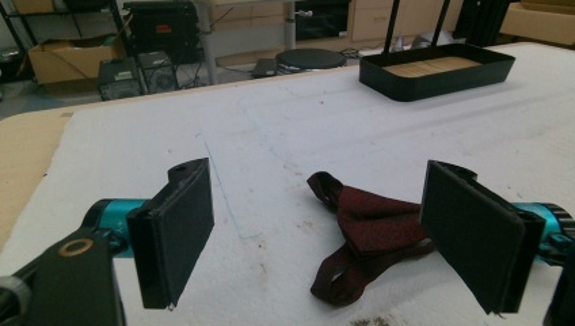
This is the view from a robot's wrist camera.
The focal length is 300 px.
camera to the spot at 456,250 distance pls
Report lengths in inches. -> It's roughly 3.3in from the lens.
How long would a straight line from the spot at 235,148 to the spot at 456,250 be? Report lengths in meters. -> My estimate is 0.215m.
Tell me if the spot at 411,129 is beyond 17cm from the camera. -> yep
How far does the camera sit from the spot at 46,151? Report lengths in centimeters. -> Estimated at 28.0cm.
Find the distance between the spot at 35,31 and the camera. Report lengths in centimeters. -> Its depth is about 217.2cm.
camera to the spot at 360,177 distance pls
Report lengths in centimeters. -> The spot at 360,177 sits about 23.6cm away.
